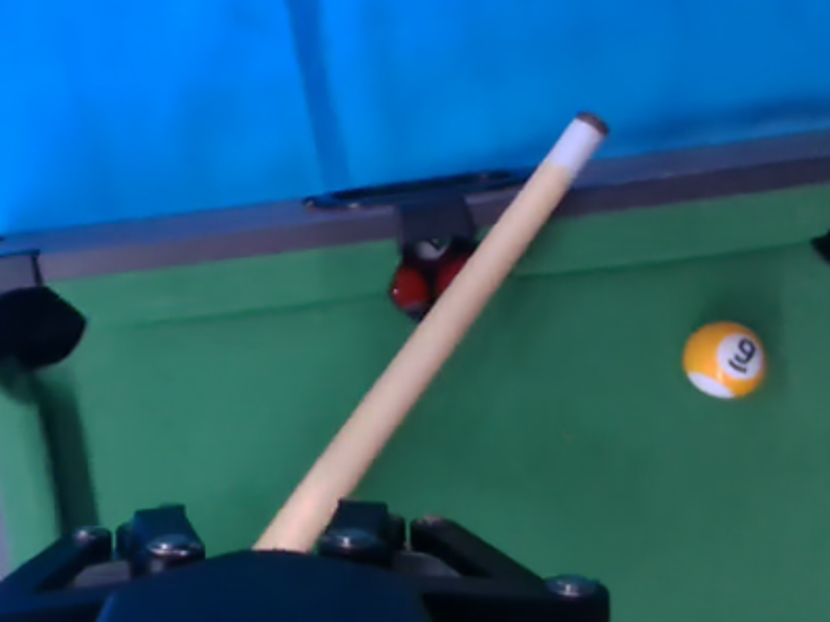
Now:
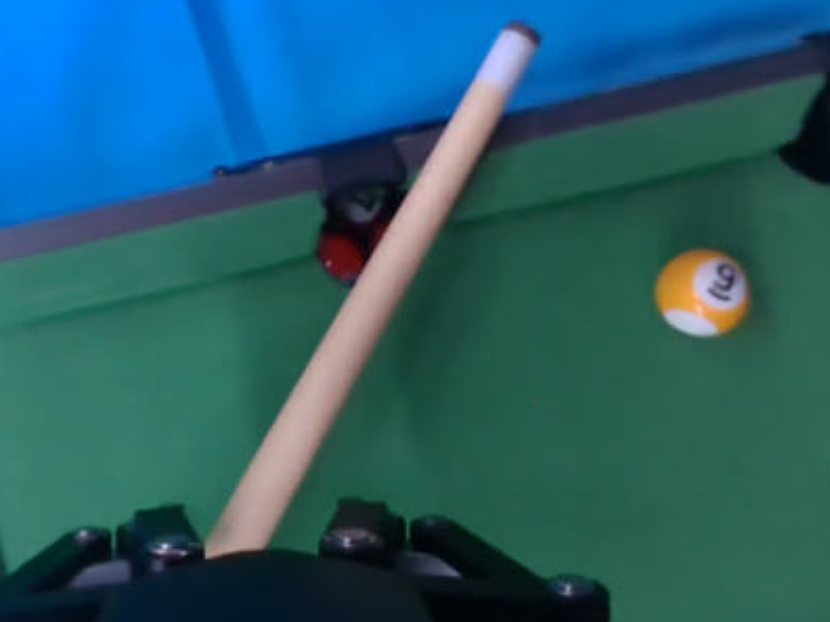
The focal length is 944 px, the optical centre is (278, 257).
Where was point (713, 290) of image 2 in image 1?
[733, 361]
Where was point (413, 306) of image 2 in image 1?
[469, 342]
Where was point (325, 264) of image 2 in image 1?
[394, 296]
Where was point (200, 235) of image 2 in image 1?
[292, 268]
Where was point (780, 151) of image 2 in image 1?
[813, 242]
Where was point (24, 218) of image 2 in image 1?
[133, 220]
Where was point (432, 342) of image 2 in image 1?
[482, 374]
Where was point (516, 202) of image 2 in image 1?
[570, 266]
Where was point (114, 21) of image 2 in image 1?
[229, 56]
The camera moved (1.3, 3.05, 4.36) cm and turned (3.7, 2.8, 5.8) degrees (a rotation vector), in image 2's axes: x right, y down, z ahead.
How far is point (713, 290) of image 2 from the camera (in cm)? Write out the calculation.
In image 1: (733, 361)
Lens distortion: small
Without the rotation = (733, 361) rotated by (-3.7, -2.8, -5.8) degrees = (692, 376)
Parallax in y = 376 − 290 = 86 px
Pixels from centre = 376 − 257 = 119 px
Depth = (focal length × move down − pixels from centre × move ahead) / parallax = (944 × 3.05 − 119 × 4.36) / 86 = (2879.2 − 518.84) / 86 = 2360.36 / 86 = 27.4 cm
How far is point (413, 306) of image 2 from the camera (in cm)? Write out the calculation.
In image 1: (469, 342)
Lens distortion: small
Without the rotation = (469, 342) rotated by (-3.7, -2.8, -5.8) degrees = (433, 385)
Parallax in y = 385 − 306 = 79 px
Pixels from centre = 385 − 257 = 128 px
Depth = (focal length × move down − pixels from centre × move ahead) / parallax = (944 × 3.05 − 128 × 4.36) / 79 = (2879.2 − 558.08) / 79 = 2321.12 / 79 = 29.4 cm
